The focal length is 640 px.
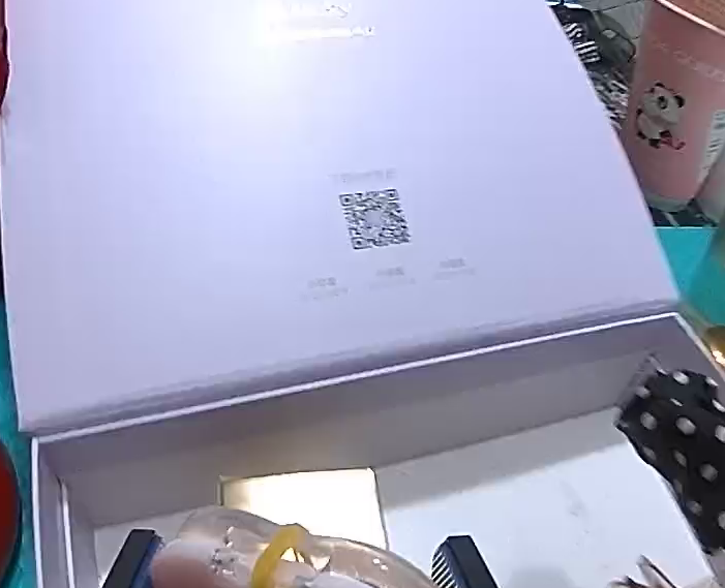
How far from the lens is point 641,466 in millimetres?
229

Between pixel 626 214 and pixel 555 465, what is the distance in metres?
0.097

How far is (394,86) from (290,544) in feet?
0.558

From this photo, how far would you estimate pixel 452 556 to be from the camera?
4.22 inches

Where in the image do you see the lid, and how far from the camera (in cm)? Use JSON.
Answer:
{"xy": [298, 138], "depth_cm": 19.7}

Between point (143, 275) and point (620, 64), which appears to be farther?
point (620, 64)

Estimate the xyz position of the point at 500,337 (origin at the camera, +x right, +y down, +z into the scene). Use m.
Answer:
(0.042, 0.013, 0.191)

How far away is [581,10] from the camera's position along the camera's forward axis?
58.1 centimetres

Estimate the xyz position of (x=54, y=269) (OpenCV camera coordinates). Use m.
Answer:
(-0.087, -0.009, 0.165)

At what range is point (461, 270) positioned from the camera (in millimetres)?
194

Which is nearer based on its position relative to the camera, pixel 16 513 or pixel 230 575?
pixel 230 575

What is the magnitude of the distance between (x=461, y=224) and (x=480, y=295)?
0.024 metres

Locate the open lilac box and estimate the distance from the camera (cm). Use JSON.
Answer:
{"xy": [65, 511], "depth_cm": 15.9}

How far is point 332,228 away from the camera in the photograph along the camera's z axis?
0.618 feet

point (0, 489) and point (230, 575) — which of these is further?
point (0, 489)

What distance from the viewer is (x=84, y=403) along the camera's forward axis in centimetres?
15.5

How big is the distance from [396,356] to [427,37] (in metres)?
0.125

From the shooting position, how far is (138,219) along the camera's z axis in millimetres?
175

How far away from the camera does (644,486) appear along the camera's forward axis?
0.223 metres
